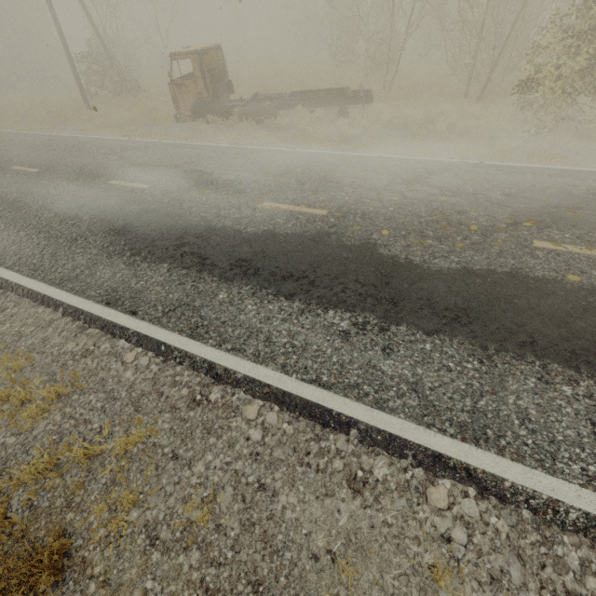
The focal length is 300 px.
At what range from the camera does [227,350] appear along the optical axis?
153 inches

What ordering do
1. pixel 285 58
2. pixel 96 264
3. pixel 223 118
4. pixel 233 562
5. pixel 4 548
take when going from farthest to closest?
pixel 285 58 > pixel 223 118 > pixel 96 264 > pixel 4 548 > pixel 233 562

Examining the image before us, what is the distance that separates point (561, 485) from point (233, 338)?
360 cm

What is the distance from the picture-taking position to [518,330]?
3.61 meters

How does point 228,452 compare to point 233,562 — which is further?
point 228,452

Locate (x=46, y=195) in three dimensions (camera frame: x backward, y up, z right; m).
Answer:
(-8.08, 2.79, -6.83)

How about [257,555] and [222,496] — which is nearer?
[257,555]

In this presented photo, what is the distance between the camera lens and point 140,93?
18.0 meters

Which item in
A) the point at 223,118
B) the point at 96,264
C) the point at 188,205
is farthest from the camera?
the point at 223,118

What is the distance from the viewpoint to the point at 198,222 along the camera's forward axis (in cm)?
621

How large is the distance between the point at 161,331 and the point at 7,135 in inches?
691

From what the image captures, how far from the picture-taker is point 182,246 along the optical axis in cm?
564

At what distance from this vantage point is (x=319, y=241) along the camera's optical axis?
17.4 ft

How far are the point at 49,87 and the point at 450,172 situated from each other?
34.3 metres

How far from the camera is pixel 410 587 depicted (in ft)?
7.55

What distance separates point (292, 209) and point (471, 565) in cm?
574

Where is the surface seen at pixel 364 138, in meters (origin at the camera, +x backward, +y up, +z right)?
(-9.91, 5.31, 2.22)

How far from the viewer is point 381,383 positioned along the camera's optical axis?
3.34 meters

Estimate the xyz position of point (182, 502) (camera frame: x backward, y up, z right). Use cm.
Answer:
(-285, -195, -111)

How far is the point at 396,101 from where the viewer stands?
1247 cm

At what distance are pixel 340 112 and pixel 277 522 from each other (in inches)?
505

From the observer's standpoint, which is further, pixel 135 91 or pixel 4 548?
pixel 135 91

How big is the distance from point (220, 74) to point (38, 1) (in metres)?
26.8
